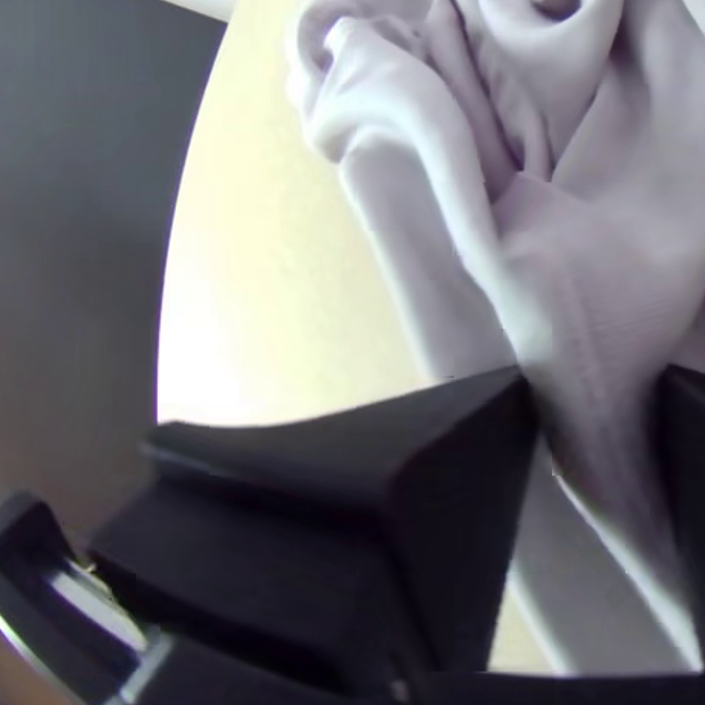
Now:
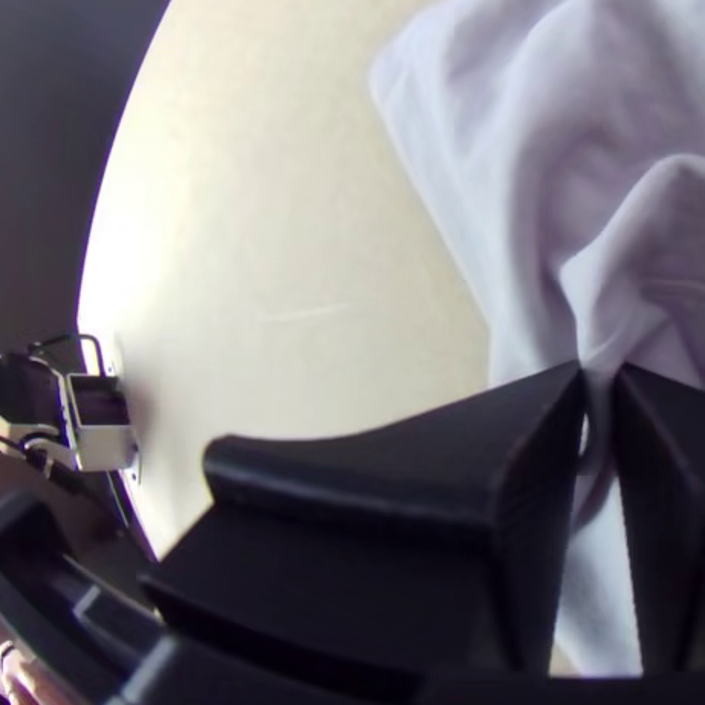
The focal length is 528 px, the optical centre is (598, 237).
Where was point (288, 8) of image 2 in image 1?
[262, 274]
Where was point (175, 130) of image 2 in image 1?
[206, 362]
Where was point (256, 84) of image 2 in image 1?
[257, 346]
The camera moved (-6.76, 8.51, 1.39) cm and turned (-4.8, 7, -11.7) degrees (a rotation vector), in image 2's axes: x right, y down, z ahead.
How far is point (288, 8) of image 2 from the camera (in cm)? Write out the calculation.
In image 1: (262, 274)
Lens distortion: too large to triangulate
Depth: about 24.3 cm
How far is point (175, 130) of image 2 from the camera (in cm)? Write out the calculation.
In image 1: (206, 362)
Lens distortion: too large to triangulate
Depth: about 29.2 cm
